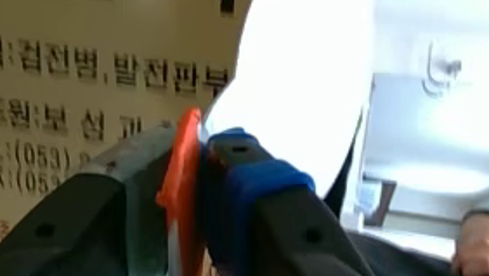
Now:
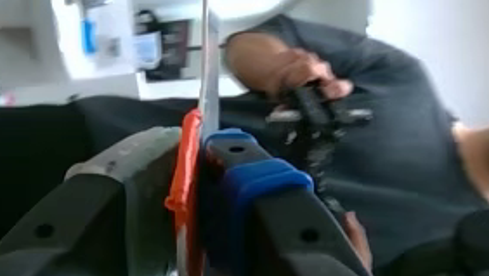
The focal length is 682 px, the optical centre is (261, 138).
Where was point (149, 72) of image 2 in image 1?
[367, 216]
